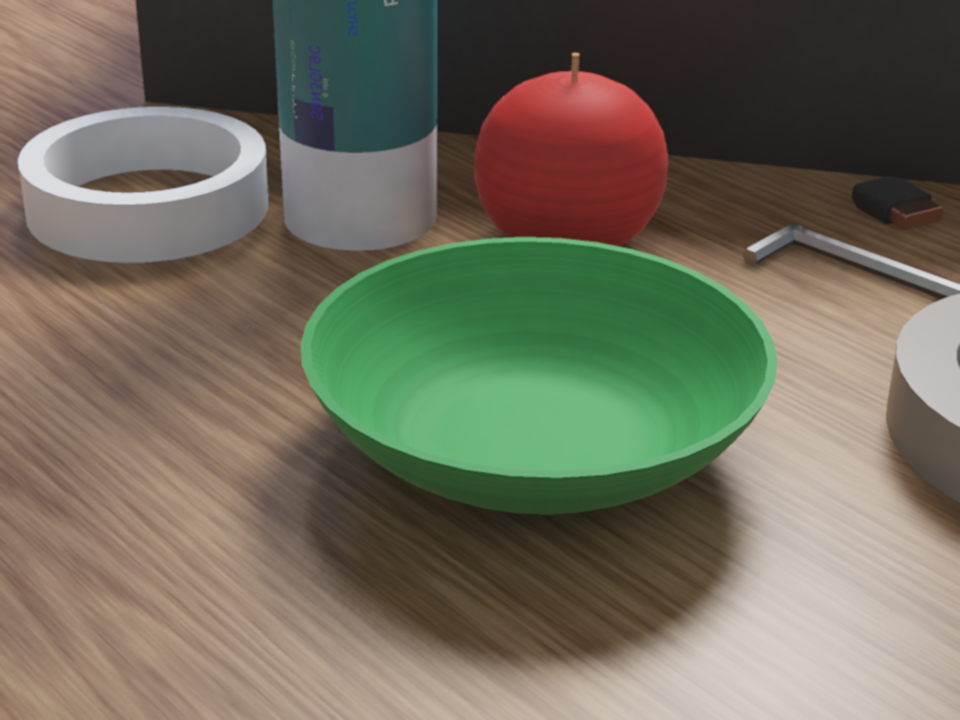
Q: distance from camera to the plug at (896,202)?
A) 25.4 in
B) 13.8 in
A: A
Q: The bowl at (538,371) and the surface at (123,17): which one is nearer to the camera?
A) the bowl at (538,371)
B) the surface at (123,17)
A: A
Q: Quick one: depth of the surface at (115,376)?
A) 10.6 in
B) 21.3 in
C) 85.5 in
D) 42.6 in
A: B
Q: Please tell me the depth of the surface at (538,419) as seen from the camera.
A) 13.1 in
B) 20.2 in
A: B
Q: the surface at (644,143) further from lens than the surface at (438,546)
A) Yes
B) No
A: A
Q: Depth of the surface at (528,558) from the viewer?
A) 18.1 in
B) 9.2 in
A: A
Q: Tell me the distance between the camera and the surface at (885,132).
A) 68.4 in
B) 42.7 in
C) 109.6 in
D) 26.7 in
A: D
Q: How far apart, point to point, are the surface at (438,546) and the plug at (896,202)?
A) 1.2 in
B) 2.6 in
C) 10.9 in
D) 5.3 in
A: C
